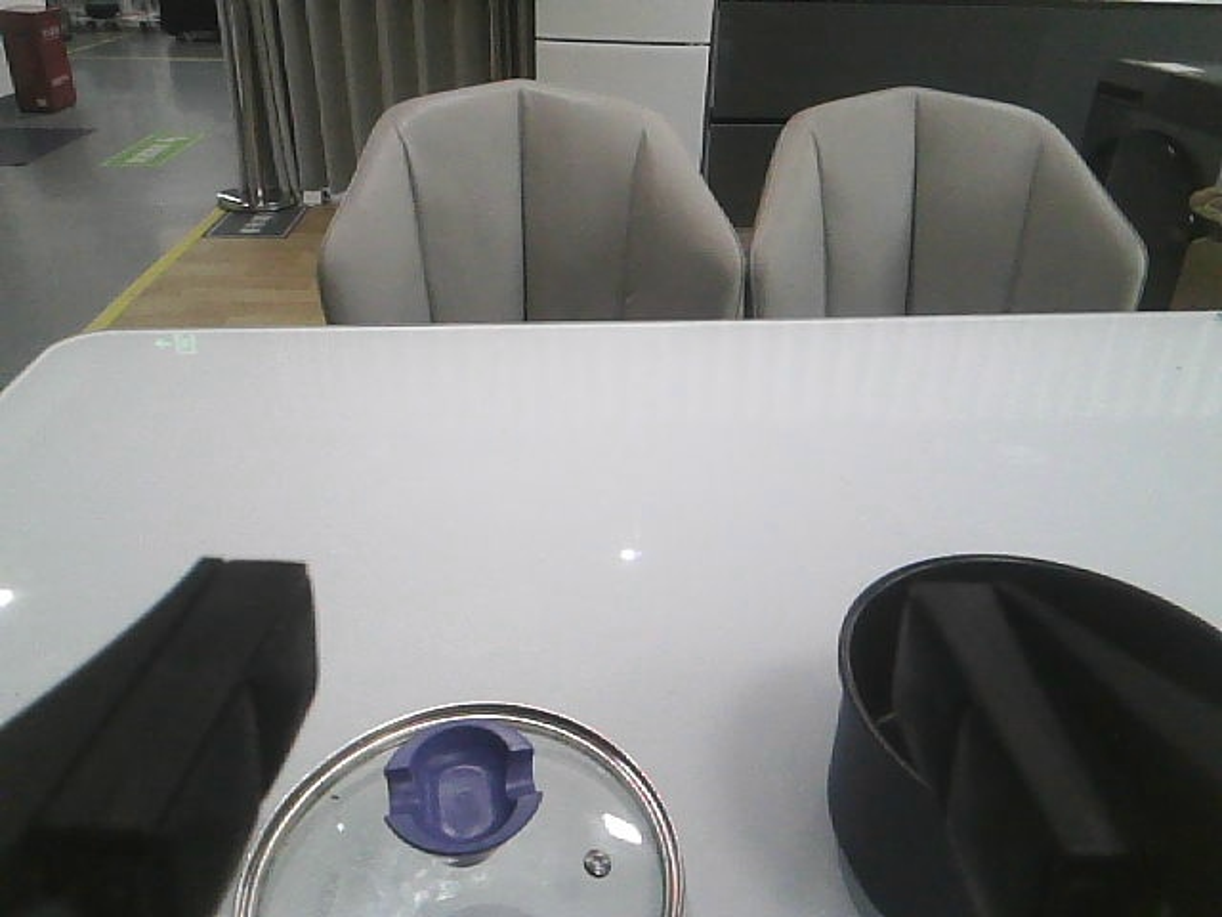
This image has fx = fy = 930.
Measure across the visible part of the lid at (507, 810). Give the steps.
Real size ≈ 16.4 cm
Opposite edges: (277, 810), (663, 810)
Apparent size = 663 - 277 = 386 px
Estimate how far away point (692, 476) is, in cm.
65.9
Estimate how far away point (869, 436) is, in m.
0.719
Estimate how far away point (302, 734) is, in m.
0.441
